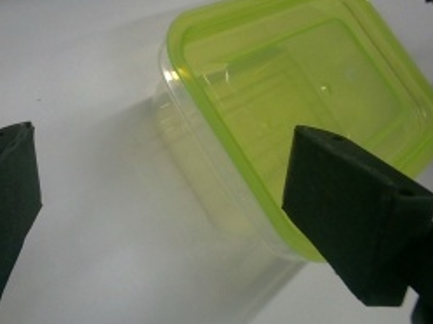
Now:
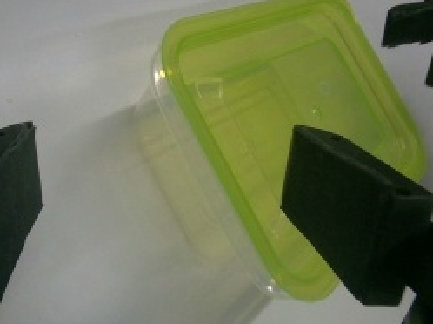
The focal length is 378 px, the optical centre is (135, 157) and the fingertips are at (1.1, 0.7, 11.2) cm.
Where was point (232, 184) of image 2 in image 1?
[247, 168]
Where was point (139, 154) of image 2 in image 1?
[159, 141]
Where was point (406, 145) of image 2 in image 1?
[427, 114]
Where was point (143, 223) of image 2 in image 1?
[165, 204]
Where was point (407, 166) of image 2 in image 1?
[429, 134]
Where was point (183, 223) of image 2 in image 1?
[204, 203]
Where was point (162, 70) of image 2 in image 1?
[169, 62]
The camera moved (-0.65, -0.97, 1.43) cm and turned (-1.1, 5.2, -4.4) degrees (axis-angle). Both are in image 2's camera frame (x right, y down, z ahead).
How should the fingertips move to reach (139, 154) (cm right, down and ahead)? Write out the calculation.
Match in image 1: (159, 141)
Lens distortion: small
Corrected for the turn = (159, 141) rotated by (1.1, -5.2, 4.4) degrees = (126, 134)
Disparity in y = 134 - 154 = -20 px
Pixels from centre = 134 - 157 = -23 px
Depth = (focal length * move down - pixels from centre * move ahead) / disparity = (378 * (-0.97) - (-23) * 1.43) / (-20) = (-366.66 - (-32.89)) / (-20) = -333.77 / (-20) = 16.7 cm
Right of the camera = (x - centre x) * depth / focal length = (139 - 135) * 16.7 / 378 = 0.2 cm
Down from the camera = (y - centre y) * depth / focal length = (154 - 157) * 16.7 / 378 = -0.1 cm
From the fingertips = (right, down, depth) - fingertips = (0.2, -0.1, 16.7) - (1.1, 0.7, 11.2) = (-0.9, -0.8, 5.5) cm
Between the fingers? no
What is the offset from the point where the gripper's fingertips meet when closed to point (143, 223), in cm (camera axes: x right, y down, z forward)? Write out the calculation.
Match in image 1: (165, 204)
Lens distortion: small
Corrected for the turn = (165, 204) rotated by (1.1, -5.2, 4.4) degrees = (127, 197)
Disparity in y = 197 - 223 = -26 px
Pixels from centre = 197 - 157 = 40 px
Depth = (focal length * move down - pixels from centre * move ahead) / disparity = (378 * (-0.97) - 40 * 1.43) / (-26) = (-366.66 - 57.2) / (-26) = -423.86 / (-26) = 16.3 cm
Right of the camera = (x - centre x) * depth / focal length = (143 - 135) * 16.3 / 378 = 0.3 cm
Down from the camera = (y - centre y) * depth / focal length = (223 - 157) * 16.3 / 378 = 2.8 cm
From the fingertips = (right, down, depth) - fingertips = (0.3, 2.8, 16.3) - (1.1, 0.7, 11.2) = (-0.8, 2.1, 5.1) cm
Between the fingers? no
